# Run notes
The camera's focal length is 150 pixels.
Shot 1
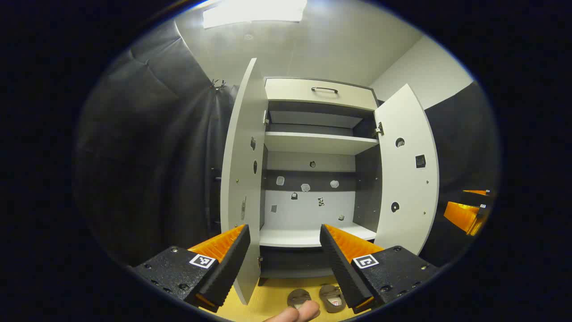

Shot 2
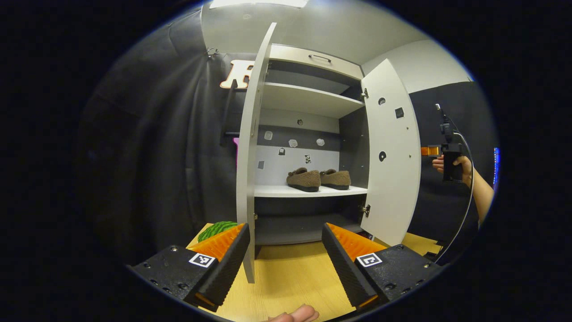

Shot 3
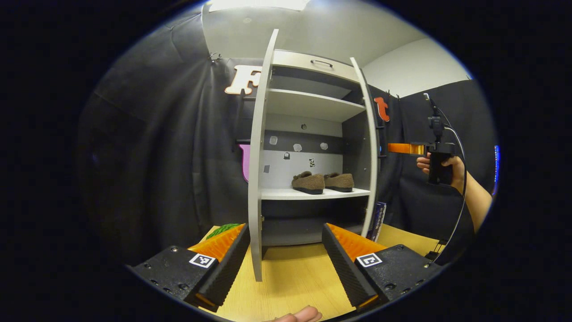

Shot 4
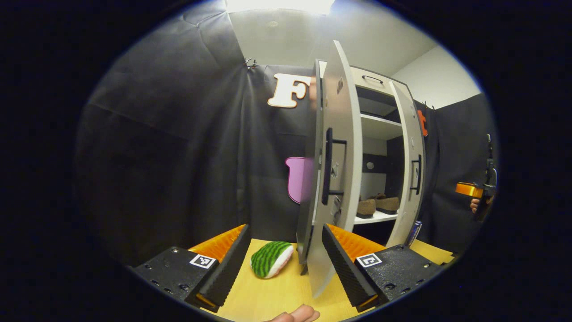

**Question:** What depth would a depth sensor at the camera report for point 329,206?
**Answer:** ~12.0in

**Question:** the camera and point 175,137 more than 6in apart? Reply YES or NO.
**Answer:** YES

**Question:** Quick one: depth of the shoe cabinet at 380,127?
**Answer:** ~21.9in

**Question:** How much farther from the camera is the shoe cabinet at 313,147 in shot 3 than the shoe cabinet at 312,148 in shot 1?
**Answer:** 4.8in

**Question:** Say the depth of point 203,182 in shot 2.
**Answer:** ~29.7in

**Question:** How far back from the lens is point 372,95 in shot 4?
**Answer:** ~20.4in

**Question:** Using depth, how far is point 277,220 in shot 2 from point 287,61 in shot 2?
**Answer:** ~32.2in

